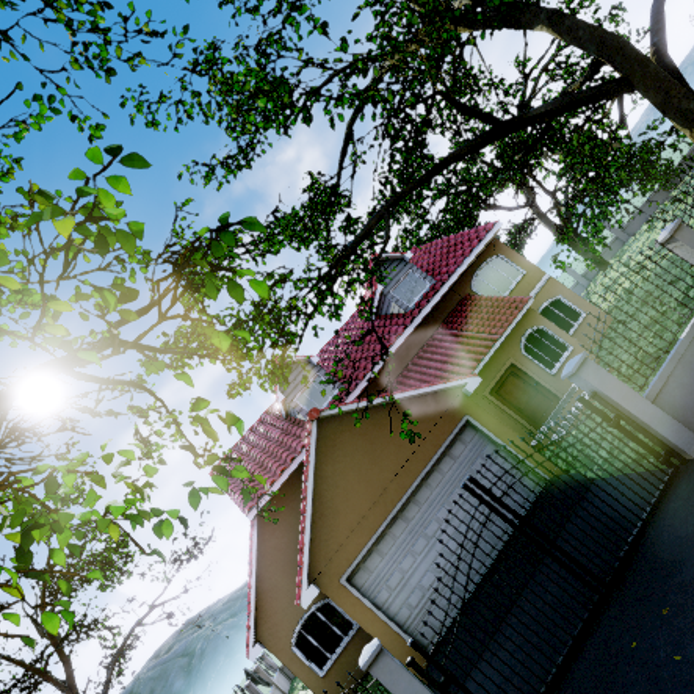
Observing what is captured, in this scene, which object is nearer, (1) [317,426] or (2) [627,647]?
(2) [627,647]

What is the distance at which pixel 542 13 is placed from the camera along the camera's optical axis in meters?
8.59

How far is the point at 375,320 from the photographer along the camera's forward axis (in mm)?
22417

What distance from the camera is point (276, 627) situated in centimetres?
1610

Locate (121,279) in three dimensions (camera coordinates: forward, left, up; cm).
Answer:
(730, 327, 95)

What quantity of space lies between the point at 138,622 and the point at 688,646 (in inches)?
1002

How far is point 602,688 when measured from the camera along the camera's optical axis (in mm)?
6279

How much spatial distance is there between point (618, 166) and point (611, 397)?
570 cm

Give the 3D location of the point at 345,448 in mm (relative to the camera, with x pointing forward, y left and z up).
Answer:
(12428, 41, -2589)

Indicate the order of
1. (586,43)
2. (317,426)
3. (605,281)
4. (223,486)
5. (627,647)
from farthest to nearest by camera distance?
(605,281) > (317,426) > (586,43) > (627,647) > (223,486)

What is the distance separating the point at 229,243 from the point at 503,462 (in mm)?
11240

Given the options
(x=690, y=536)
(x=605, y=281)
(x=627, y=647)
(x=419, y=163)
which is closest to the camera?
(x=627, y=647)

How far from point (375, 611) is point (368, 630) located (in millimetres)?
417

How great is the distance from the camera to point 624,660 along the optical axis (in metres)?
6.31

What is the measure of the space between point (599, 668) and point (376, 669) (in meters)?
3.04

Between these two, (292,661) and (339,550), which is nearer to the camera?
(339,550)

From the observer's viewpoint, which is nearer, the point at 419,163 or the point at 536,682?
the point at 536,682

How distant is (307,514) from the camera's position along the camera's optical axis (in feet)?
37.8

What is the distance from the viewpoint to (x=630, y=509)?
814cm

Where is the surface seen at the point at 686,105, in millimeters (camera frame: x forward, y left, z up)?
(7697, -5033, 3541)

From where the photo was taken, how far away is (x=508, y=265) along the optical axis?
71.0 feet

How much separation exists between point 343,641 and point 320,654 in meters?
0.86

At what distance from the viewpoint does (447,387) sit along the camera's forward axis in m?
12.9
